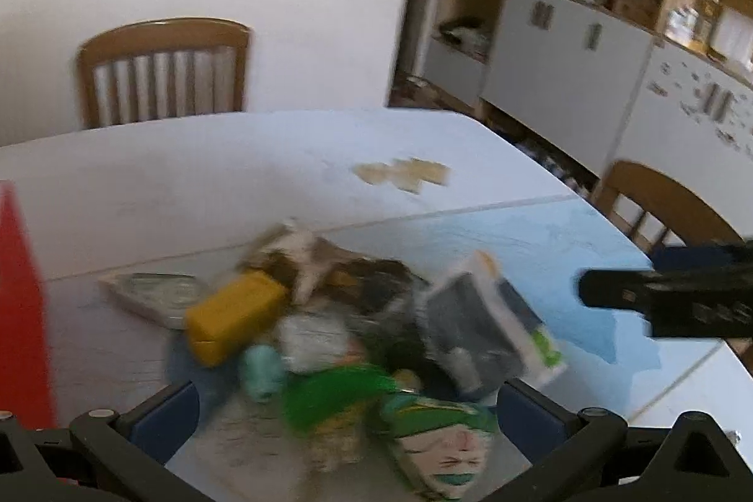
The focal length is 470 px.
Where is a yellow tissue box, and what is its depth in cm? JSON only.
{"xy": [221, 325], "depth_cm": 29.7}
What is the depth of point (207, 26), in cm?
100.6
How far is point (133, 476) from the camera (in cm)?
6.8
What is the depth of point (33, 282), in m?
0.292
